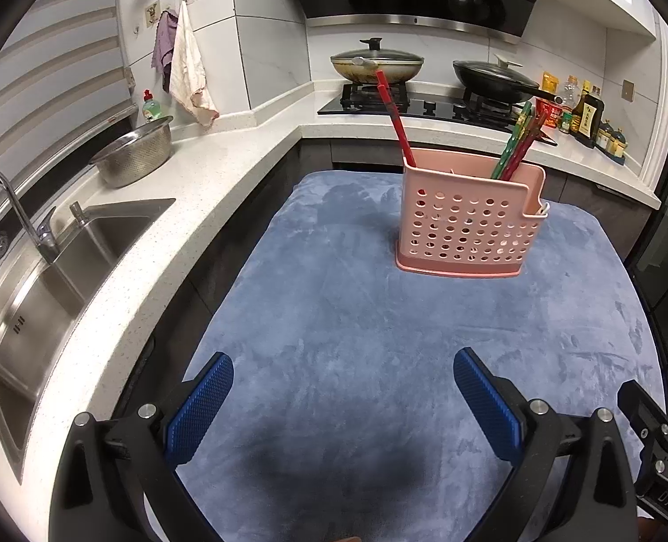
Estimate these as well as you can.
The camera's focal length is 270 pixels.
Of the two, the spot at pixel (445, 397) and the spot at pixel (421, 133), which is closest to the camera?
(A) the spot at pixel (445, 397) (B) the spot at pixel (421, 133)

A

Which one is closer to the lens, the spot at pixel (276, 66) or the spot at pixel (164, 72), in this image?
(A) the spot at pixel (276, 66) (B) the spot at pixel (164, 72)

B

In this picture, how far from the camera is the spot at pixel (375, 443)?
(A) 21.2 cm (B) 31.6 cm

A

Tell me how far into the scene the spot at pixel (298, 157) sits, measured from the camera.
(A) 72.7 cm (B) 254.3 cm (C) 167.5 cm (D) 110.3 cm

A

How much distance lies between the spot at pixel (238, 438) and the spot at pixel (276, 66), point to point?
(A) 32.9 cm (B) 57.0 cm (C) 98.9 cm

C

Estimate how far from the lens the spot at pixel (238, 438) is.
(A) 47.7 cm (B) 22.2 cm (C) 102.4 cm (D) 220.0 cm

B

